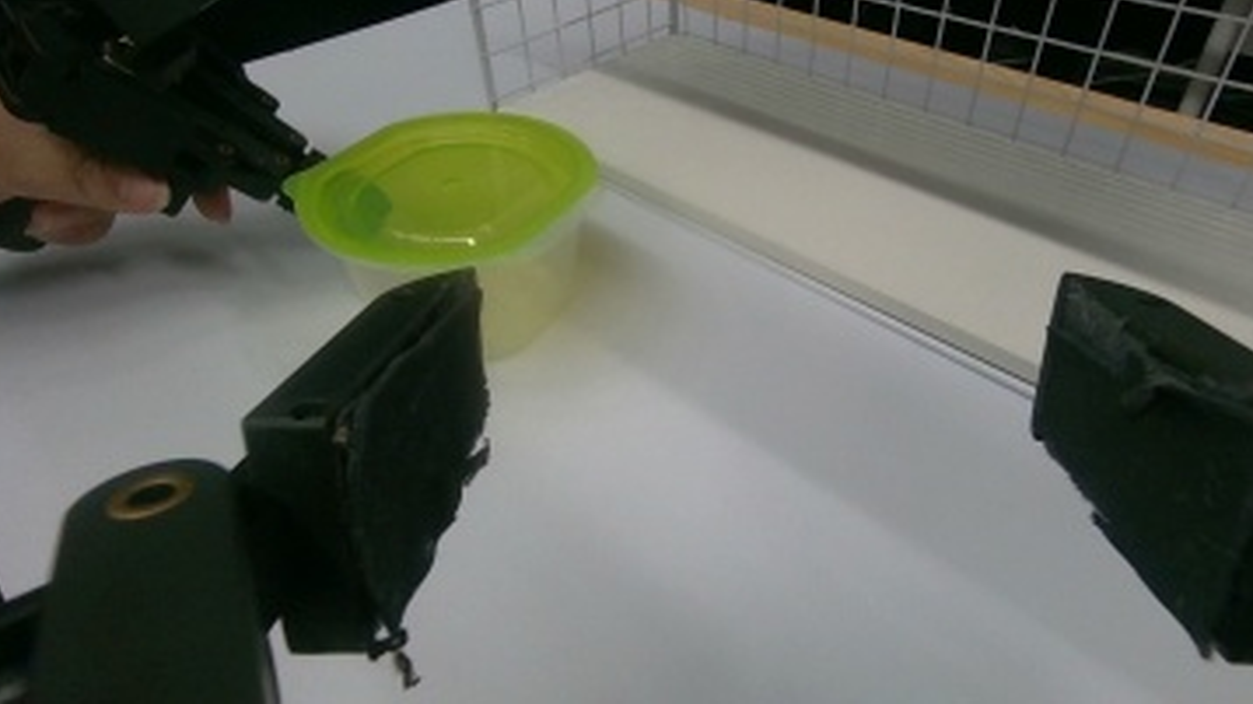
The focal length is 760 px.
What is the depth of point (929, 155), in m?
0.383
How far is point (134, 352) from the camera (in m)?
0.298
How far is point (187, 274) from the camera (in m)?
0.337
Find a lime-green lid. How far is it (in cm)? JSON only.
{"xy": [453, 187], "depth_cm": 32.3}
